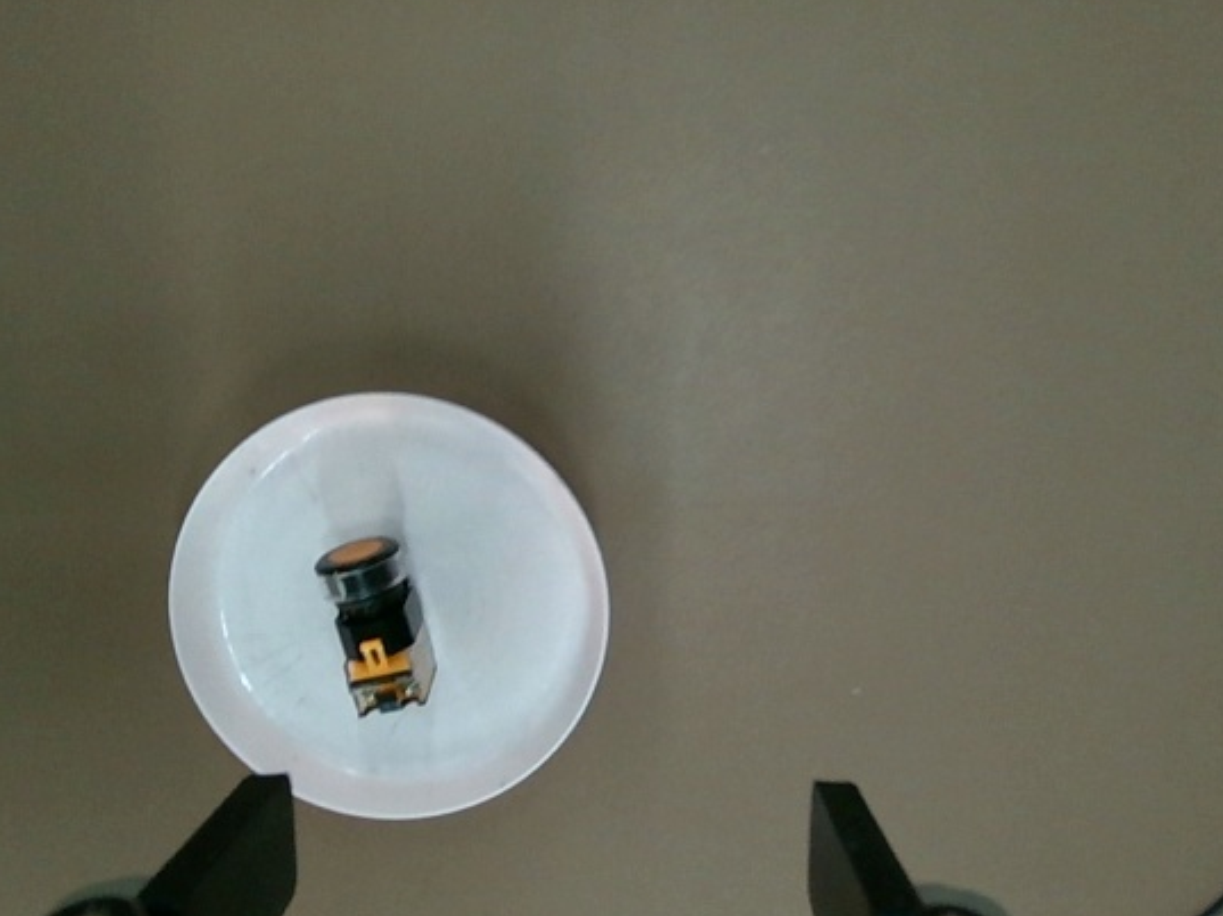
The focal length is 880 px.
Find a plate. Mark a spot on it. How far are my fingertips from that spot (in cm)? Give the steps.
Where the fingertips would meet: pixel (560, 803), depth ≈ 16.4 cm
Plate: pixel (499, 541), depth ≈ 38.1 cm
Ahead = object depth − fingertip depth = 38.1 − 16.4 = 21.7 cm
Right of the fingertips ≈ -4.0 cm
Down from the fingertips ≈ -3.4 cm
Straight-line distance = √(ahead² + right² + down²) = √(21.7² + (-4.0)² + (-3.4)²) = 22.3 cm
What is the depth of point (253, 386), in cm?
37.5
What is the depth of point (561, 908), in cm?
41.1
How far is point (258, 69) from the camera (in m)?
0.357
